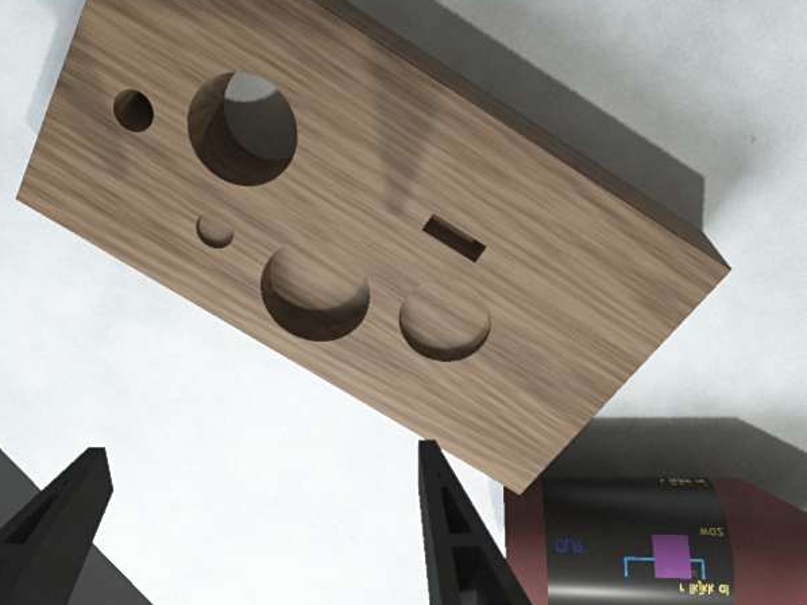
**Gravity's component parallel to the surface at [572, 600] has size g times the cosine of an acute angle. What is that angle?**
87°

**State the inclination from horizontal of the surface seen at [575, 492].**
88°

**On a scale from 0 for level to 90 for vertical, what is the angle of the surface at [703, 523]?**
64°

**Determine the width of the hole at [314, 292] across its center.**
4 cm

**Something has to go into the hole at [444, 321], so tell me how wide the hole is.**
3 cm

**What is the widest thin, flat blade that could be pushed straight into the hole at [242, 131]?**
4 cm

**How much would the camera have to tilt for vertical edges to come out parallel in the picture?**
63°

